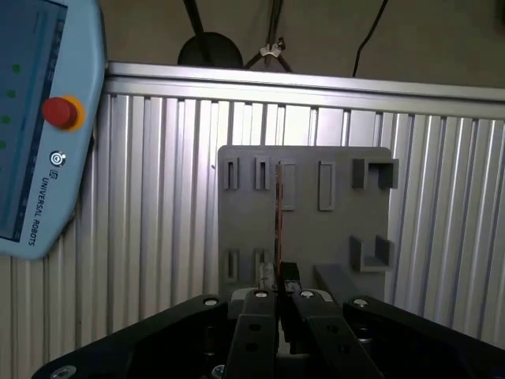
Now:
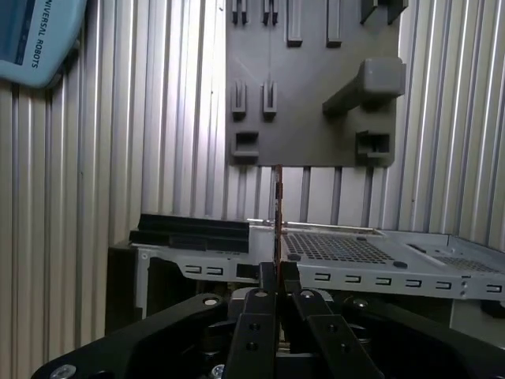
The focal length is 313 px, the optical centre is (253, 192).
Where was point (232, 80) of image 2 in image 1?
[224, 246]
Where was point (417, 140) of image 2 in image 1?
[406, 292]
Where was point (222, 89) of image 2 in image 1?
[215, 248]
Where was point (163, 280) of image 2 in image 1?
out of view
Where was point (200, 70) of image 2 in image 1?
[193, 230]
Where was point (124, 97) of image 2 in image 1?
[119, 256]
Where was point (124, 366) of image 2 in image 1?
on the gripper
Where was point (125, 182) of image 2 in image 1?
hidden
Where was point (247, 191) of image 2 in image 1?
hidden
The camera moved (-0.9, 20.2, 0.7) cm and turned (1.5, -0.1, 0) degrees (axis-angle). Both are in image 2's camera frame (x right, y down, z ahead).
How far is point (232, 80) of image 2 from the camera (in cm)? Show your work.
In image 1: (224, 246)
Lens distortion: small
With the camera's turn undone = (224, 246) rotated by (-1.5, 0.1, 0) degrees = (224, 254)
Shift in y = 254 - 80 = 174 px
Pixels from centre = 254 - 192 = 62 px
Depth = (focal length × move down - pixels from centre × move ahead) / shift = (313 × 20.2 - 62 × 0.7) / 174 = (6322.6 - 43.4) / 174 = 6279.2 / 174 = 36.1 cm
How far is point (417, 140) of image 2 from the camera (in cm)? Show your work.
In image 1: (406, 292)
Lens distortion: small
With the camera's turn undone = (406, 292) rotated by (-1.5, 0.1, 0) degrees = (408, 301)
Shift in y = 301 - 140 = 161 px
Pixels from centre = 301 - 192 = 109 px
Depth = (focal length × move down - pixels from centre × move ahead) / shift = (313 × 20.2 - 109 × 0.7) / 161 = (6322.6 - 76.3) / 161 = 6246.3 / 161 = 38.8 cm
